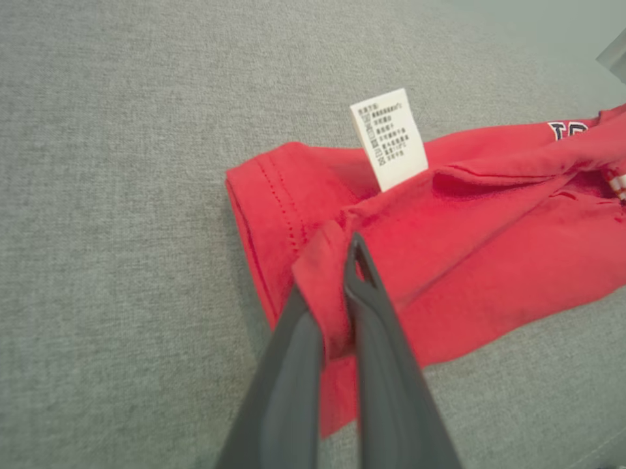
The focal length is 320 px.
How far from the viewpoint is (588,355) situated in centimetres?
16.3

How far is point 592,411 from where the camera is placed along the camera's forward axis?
0.152 metres

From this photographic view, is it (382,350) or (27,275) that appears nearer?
(382,350)

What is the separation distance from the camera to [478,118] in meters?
0.220

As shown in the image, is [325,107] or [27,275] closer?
[27,275]

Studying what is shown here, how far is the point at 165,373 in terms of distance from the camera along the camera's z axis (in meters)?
0.107

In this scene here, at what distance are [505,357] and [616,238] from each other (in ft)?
0.431

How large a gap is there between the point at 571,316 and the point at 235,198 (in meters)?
0.188

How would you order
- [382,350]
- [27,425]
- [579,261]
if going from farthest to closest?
[579,261]
[27,425]
[382,350]

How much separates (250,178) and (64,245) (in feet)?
0.226

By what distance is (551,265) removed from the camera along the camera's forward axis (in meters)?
0.167

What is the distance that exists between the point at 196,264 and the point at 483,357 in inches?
5.22

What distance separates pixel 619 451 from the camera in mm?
149

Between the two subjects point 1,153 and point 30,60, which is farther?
point 30,60

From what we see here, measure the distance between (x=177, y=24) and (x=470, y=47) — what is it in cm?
25.8

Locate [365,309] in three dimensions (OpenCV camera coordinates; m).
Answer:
(0.012, 0.017, 0.074)

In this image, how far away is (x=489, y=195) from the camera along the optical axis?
6.20 inches

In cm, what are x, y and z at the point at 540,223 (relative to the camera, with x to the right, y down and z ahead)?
(13.6, -0.7, 18.2)

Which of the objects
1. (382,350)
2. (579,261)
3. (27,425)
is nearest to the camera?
(382,350)

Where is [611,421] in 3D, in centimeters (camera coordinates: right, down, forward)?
(15.7, 9.9, 15.4)

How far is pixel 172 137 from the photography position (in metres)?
0.143

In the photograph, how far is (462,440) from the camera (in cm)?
12.8

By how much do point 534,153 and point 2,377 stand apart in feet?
0.793
